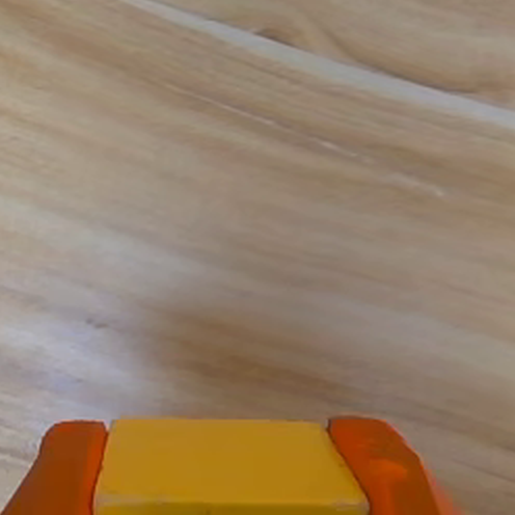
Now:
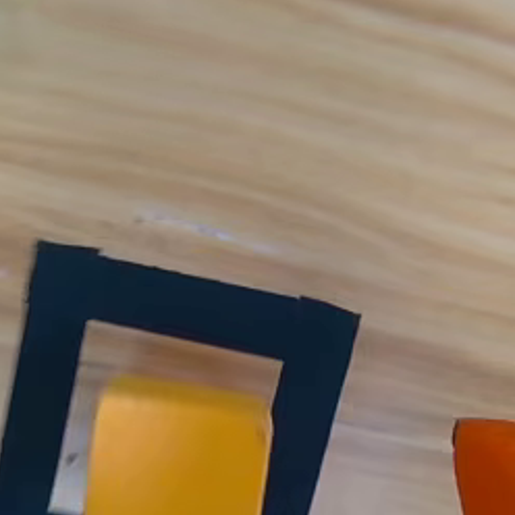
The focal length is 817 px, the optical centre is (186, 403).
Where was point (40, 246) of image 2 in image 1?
out of view
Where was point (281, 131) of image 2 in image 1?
out of view
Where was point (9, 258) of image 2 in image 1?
out of view
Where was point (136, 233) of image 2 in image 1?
out of view
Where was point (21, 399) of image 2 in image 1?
out of view
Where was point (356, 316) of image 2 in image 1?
out of view
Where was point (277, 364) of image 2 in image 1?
out of view
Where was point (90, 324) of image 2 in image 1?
out of view
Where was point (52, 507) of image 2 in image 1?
out of view
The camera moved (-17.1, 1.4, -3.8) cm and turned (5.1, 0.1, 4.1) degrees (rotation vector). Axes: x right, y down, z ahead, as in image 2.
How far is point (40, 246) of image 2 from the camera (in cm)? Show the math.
In image 1: out of view, so can't triangulate
Estimated depth ≈ 25.2 cm
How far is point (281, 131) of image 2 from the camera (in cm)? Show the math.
In image 1: out of view, so can't triangulate
Estimated depth ≈ 24.6 cm
